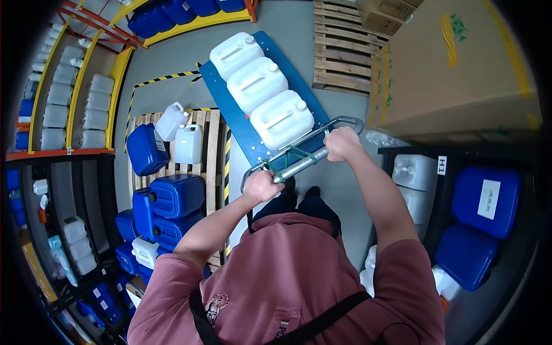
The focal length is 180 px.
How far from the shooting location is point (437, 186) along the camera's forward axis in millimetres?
579

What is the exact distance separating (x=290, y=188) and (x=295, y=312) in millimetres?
1153

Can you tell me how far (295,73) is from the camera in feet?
3.873

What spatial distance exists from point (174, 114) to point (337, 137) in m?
1.265

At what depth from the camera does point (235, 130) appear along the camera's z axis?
4.090 ft

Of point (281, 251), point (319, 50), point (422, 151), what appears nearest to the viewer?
point (281, 251)

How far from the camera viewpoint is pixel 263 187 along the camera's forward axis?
18.87 inches

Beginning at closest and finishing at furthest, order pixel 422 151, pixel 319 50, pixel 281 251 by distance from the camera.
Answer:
pixel 281 251 < pixel 422 151 < pixel 319 50

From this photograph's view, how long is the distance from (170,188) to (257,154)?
0.641 metres

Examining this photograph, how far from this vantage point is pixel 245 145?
4.100 feet

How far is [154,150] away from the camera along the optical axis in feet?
3.740

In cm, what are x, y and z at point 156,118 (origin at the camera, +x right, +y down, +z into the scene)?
(-114.5, -47.3, 132.6)

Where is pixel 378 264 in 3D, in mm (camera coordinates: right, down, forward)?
(166, 158, 227)

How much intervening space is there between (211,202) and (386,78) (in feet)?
5.143

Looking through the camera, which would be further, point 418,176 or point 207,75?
point 207,75

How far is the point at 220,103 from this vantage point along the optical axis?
125.0 centimetres

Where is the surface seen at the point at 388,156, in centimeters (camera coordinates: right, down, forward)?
(84.0, -9.7, 116.4)

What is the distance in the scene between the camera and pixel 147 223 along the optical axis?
42.80 inches

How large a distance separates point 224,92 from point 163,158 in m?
0.741

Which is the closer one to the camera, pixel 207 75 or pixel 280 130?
pixel 280 130

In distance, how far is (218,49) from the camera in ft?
2.604

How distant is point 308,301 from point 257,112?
0.781m
